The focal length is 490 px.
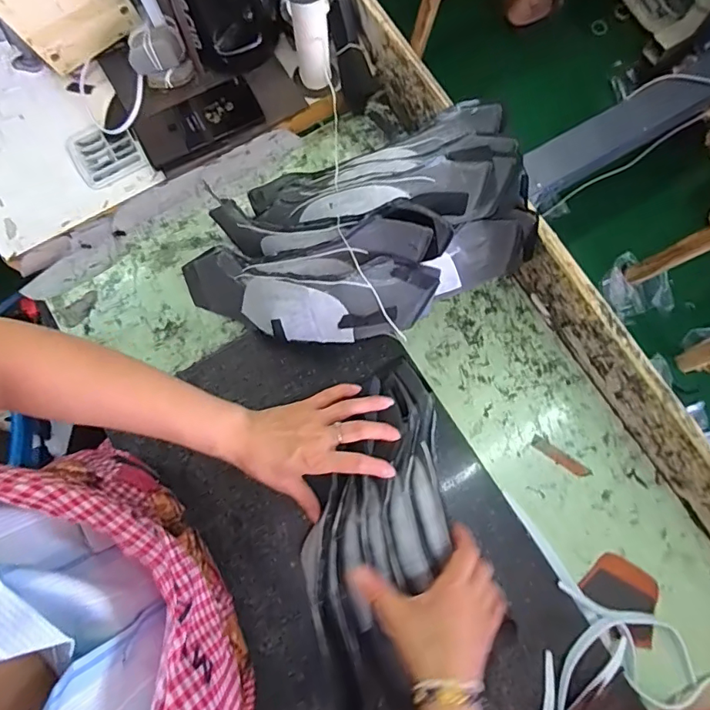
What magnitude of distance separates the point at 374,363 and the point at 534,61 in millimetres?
1513

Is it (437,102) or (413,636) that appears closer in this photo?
(413,636)

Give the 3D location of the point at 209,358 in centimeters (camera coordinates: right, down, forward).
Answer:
(-16.8, 0.4, 56.7)

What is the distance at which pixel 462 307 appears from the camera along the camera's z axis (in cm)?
61.9

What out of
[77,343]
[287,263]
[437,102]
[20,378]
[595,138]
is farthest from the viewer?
[595,138]

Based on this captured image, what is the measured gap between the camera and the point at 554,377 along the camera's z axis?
23.63 inches

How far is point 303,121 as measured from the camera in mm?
664

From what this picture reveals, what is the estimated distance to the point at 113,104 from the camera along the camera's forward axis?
0.647 m

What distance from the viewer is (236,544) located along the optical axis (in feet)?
1.741

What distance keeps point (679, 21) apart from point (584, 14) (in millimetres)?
299

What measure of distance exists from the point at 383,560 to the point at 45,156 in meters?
0.633

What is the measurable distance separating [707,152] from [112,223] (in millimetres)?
1745

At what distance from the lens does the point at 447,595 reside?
1.354ft

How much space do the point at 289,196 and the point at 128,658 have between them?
49.7cm

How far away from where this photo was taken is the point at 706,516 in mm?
544

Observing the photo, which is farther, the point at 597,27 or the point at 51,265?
the point at 597,27

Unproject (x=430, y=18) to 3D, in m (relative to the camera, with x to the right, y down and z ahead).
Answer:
(0.221, -0.982, 1.430)

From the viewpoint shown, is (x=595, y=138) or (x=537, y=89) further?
(x=537, y=89)

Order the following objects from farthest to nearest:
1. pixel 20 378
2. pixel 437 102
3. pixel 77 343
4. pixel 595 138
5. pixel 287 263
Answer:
pixel 595 138 > pixel 437 102 > pixel 287 263 > pixel 77 343 > pixel 20 378

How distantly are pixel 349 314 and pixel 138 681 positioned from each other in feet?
1.127

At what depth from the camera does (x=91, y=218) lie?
61.5 centimetres

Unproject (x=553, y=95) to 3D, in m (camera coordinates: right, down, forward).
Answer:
(0.652, -0.854, 1.613)

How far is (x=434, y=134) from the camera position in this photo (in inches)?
22.33
